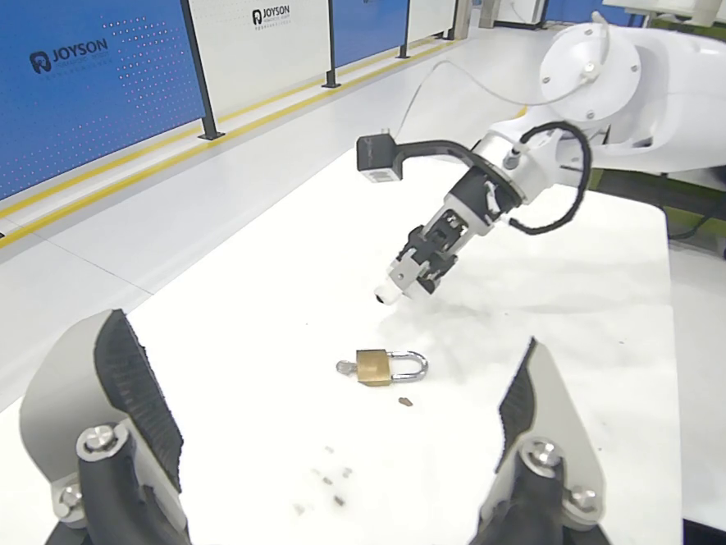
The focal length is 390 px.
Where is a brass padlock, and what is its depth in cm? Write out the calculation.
Pixel: (372, 368)
Opposite edges: (336, 367), (427, 367)
Apparent size = 427 - 336 = 91 px
True size ≈ 9.6 cm
Depth = focal length · true size / apparent size = 390 · 9.6 / 91 = 41.1 cm
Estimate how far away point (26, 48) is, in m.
1.57
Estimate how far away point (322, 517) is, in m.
0.30
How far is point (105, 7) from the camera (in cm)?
176.2
